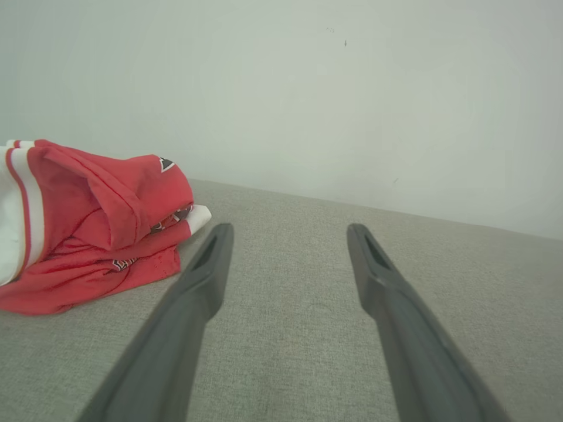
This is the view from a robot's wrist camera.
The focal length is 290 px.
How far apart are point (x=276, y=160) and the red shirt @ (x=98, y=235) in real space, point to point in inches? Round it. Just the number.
17
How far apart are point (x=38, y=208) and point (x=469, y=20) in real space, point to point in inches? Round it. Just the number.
27
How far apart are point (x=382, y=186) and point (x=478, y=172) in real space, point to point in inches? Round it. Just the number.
8
